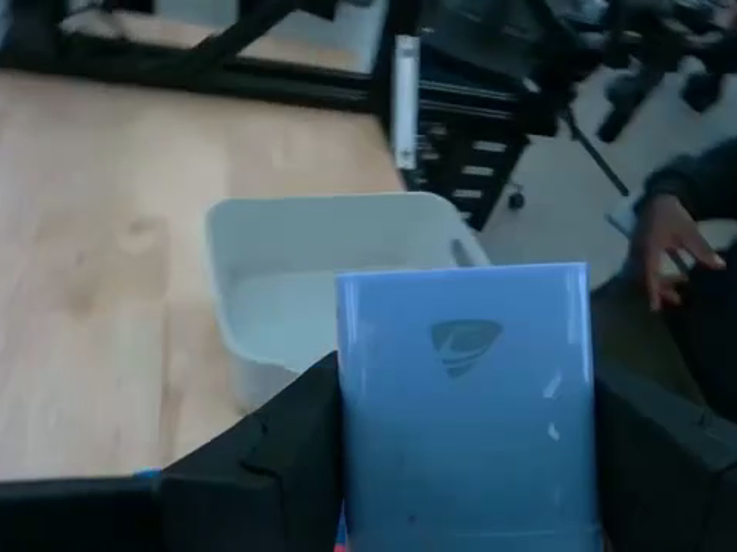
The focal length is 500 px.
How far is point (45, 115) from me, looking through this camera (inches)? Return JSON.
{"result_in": 19.8}
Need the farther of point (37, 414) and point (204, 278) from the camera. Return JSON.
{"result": "point (204, 278)"}
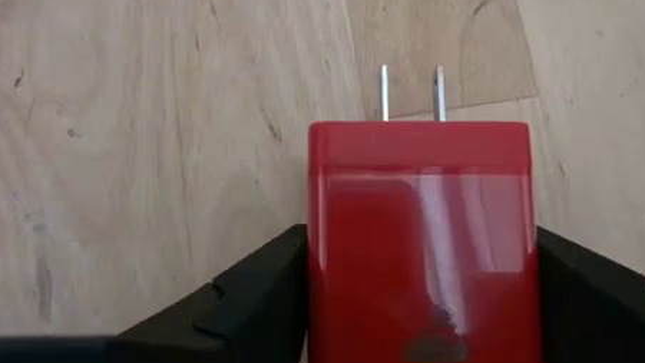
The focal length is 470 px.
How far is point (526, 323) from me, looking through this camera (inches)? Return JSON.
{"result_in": 3.1}
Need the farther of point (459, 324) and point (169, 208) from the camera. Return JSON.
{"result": "point (169, 208)"}
